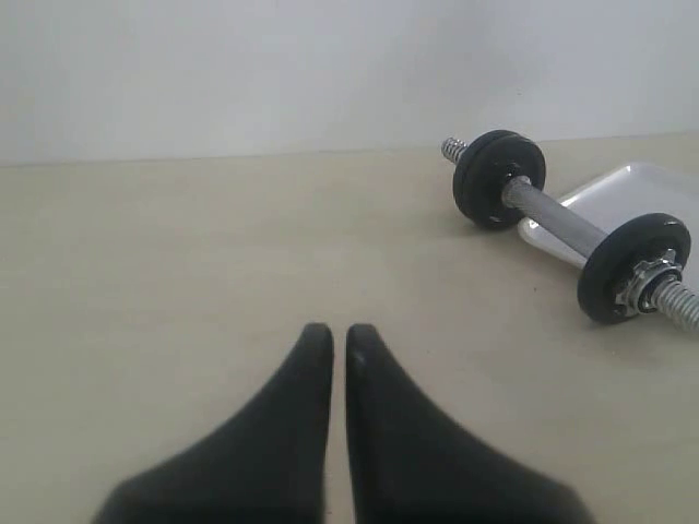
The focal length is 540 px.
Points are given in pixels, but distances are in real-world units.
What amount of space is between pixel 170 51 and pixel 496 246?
1.325 feet

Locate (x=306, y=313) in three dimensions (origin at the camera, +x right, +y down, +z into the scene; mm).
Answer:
(-32, 60, 424)

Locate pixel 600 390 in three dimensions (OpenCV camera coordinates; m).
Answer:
(0.170, 0.102, 0.365)

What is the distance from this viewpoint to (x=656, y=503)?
296 mm

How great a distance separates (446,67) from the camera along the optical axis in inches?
25.64

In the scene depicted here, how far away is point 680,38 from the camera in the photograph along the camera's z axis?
67.0cm

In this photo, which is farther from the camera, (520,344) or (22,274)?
(22,274)

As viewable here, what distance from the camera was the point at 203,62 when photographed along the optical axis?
604mm

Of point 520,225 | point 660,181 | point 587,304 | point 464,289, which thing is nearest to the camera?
point 587,304

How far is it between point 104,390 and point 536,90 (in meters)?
0.59

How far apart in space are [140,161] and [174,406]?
16.02 inches

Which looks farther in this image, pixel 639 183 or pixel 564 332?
pixel 639 183

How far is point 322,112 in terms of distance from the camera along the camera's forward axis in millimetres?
664

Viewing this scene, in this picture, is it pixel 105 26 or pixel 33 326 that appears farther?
pixel 105 26

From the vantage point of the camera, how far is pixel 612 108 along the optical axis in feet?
2.37

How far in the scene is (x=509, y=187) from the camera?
0.51 metres

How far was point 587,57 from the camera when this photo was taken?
2.197 feet

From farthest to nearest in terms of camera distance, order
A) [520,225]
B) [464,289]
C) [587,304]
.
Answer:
[520,225]
[464,289]
[587,304]

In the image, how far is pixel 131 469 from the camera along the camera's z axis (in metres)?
0.30

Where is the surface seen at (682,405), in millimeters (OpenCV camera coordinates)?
(219, 110, 355)

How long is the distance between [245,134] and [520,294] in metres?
0.39

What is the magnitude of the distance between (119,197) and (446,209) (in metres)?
0.35

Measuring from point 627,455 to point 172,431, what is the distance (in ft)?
0.89
